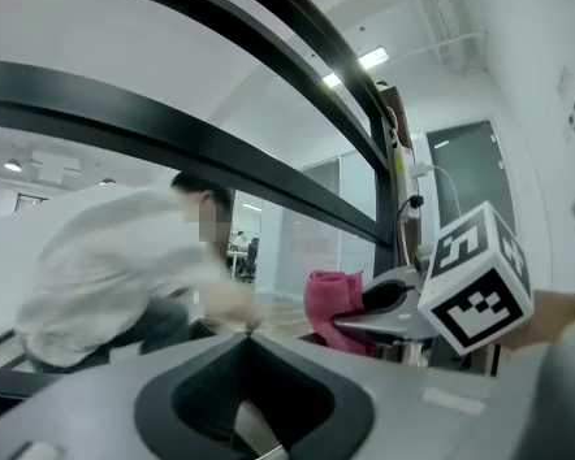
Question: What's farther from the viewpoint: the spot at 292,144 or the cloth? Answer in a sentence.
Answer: The spot at 292,144 is further.

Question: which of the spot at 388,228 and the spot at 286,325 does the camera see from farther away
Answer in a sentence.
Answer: I'd go with the spot at 286,325.

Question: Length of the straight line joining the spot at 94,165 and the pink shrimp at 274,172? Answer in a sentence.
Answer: I don't see any pink shrimp in this image.

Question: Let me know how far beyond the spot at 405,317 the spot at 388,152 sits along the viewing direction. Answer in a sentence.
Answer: It's 29.3 centimetres farther away.

